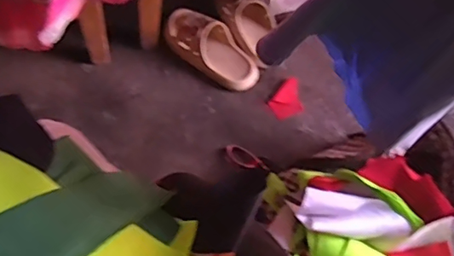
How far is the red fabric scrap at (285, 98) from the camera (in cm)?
103.7
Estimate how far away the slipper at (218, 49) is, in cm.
105.2
